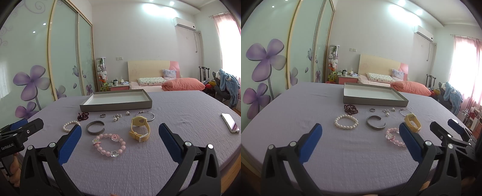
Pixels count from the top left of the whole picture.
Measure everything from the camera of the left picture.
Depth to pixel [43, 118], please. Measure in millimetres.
About 351 millimetres
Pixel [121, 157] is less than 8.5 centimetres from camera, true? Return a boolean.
False
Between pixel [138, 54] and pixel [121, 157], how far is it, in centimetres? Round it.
About 246 centimetres
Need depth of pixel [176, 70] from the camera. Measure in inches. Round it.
About 86 inches
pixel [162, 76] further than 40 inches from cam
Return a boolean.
True
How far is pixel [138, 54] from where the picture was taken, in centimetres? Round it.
About 223 centimetres
